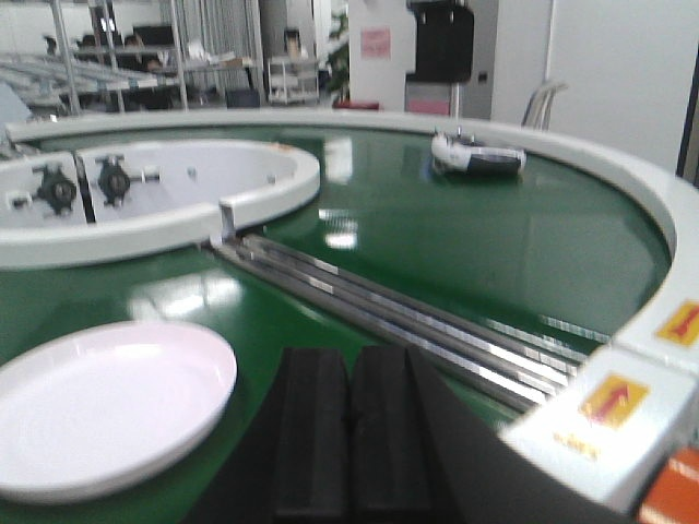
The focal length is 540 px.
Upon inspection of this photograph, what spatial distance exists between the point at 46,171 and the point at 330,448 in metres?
1.128

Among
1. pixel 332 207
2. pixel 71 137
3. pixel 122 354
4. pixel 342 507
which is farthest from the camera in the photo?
pixel 71 137

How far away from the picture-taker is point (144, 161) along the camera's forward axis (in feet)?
3.782

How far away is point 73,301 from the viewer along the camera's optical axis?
559 millimetres

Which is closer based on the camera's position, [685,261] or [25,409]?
[25,409]

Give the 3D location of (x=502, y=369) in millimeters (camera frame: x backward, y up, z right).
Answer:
(-434, -100, 125)

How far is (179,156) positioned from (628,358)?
39.76 inches

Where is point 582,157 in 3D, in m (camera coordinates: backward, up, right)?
(-1.025, 0.166, 0.446)

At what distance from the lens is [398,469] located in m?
0.082

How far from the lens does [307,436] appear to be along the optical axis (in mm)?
86

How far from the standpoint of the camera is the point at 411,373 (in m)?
0.106

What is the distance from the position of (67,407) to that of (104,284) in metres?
0.226

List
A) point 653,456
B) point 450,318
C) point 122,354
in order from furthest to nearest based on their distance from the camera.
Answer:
point 450,318
point 122,354
point 653,456

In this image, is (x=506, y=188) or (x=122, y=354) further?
(x=506, y=188)

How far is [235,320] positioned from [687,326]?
14.86 inches

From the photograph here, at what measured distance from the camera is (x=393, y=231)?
0.737 meters

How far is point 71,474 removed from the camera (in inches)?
13.15

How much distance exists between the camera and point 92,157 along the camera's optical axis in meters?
1.100

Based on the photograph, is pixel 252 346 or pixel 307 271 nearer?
pixel 252 346

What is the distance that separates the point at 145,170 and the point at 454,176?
64.8cm

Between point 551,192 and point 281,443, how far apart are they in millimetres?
885

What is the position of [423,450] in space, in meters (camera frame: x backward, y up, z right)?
(-0.086, -0.033, 0.012)

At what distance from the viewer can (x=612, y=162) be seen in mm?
929
